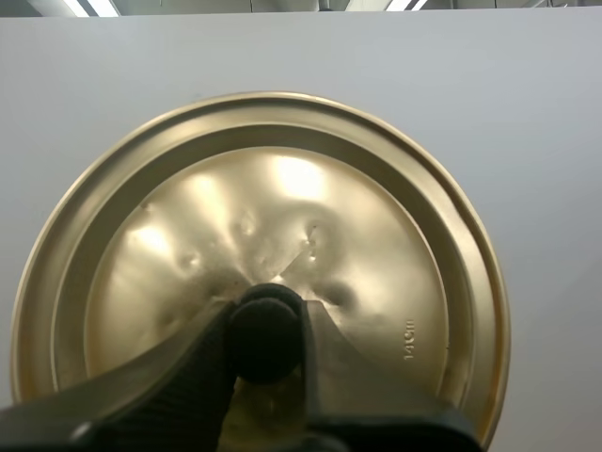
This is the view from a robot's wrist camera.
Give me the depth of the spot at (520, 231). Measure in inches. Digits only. 18.4
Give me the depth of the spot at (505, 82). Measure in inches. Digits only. 17.1
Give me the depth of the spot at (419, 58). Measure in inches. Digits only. 16.4
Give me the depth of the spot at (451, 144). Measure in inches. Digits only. 17.1
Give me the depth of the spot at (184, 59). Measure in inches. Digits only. 15.1
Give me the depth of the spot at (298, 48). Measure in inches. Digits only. 15.6
